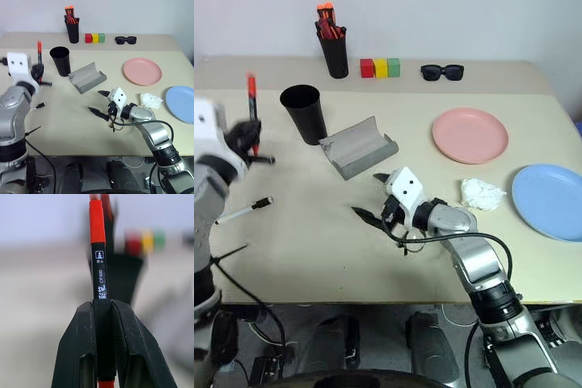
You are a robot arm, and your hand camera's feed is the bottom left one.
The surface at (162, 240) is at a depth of 53.4 centimetres.
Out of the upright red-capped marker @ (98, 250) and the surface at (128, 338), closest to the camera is the surface at (128, 338).
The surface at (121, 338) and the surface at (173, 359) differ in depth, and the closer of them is the surface at (121, 338).
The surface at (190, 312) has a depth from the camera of 30.0 centimetres.
